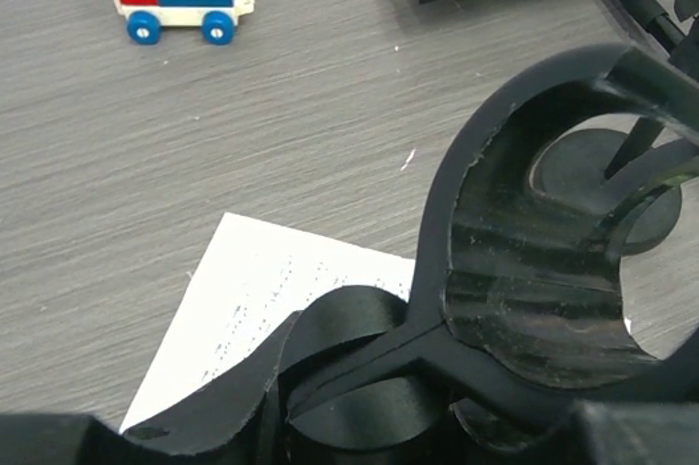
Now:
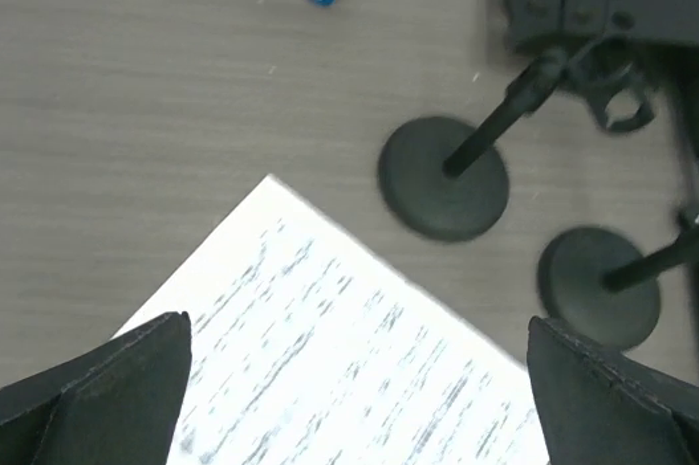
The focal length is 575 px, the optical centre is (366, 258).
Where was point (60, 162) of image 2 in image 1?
[20, 277]
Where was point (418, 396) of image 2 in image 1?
hidden
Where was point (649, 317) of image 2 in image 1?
[670, 195]
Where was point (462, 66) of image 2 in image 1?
[380, 43]
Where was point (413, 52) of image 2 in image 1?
[327, 49]
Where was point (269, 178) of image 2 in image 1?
[226, 215]
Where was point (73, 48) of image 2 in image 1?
[2, 170]
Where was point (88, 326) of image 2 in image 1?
hidden
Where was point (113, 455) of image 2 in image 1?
on the gripper
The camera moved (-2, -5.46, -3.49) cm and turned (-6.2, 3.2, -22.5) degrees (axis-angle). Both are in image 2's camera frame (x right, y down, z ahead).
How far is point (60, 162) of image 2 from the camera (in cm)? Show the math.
In image 1: (20, 277)
Lens distortion: small
With the camera's turn undone = (20, 277) rotated by (6.2, -3.2, 22.5) degrees = (2, 68)
Shift in y = 68 - 162 = -94 px
Pixels from centre = 68 - 258 = -190 px
Depth = (focal length * move down - pixels from centre * move ahead) / shift = (575 * (-5.46) - (-190) * (-3.49)) / (-94) = (-3139.5 - 663.1) / (-94) = -3802.6 / (-94) = 40.5 cm
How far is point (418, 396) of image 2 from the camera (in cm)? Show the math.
In image 1: hidden, so can't triangulate
Estimated depth ~ 41.2 cm
